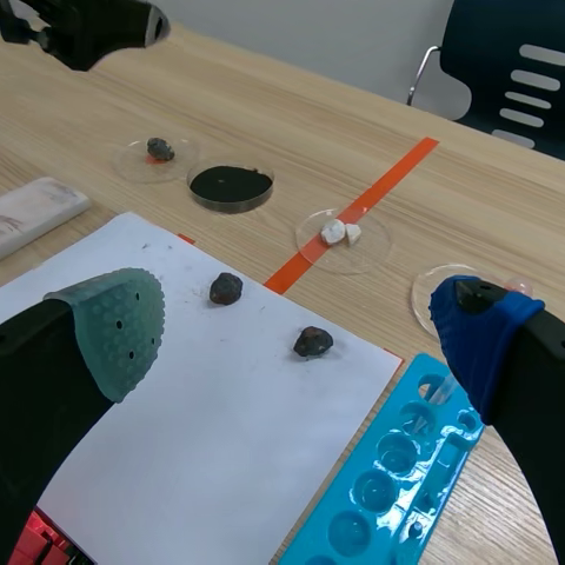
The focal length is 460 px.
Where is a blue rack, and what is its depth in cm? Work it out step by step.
Position in the image: (399, 483)
Endpoints: (349, 455), (439, 516)
Apparent span = √((439 - 349)² + (516 - 455)²) = 109 px
Physical span ≈ 5.4 cm
Depth = focal length × physical span / apparent span = 460 × 5.4 / 109 = 22.8 cm
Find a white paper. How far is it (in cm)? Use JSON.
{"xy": [168, 413], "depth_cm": 30.9}
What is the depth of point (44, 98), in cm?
58.5
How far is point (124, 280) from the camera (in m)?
0.107
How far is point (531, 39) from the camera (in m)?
0.957
